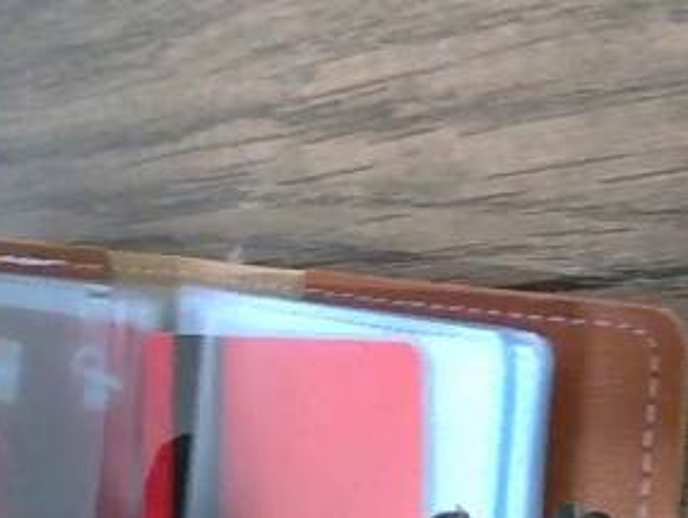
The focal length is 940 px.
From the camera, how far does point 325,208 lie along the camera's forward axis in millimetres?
147

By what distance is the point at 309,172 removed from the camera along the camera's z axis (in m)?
0.149

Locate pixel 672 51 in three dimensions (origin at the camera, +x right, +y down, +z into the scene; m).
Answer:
(0.041, -0.026, 0.111)

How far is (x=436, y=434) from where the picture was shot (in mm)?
122

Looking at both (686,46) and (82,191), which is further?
(82,191)

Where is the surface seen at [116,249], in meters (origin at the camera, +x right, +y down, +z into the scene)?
(-0.040, -0.002, 0.178)

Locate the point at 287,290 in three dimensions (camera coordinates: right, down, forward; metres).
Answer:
(-0.008, 0.005, 0.144)

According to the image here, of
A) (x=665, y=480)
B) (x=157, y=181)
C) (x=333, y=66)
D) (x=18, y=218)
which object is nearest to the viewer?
(x=665, y=480)

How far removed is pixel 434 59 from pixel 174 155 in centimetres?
5.5

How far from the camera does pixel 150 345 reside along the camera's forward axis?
154 mm

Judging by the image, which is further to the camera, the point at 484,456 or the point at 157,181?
the point at 157,181

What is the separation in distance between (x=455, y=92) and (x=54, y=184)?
9.2 centimetres

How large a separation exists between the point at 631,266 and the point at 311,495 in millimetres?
55

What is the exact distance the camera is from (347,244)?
14.4 centimetres

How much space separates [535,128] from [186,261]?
0.067m

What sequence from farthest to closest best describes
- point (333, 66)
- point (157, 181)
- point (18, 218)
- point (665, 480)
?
point (18, 218) > point (157, 181) > point (333, 66) > point (665, 480)

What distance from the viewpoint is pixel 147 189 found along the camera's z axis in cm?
17.3

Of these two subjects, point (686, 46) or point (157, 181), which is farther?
point (157, 181)

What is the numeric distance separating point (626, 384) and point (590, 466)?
0.011m

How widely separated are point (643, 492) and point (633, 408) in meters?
0.010

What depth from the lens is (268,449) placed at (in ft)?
0.457

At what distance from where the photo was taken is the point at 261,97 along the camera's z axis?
0.156 meters

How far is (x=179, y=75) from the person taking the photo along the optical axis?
0.554ft
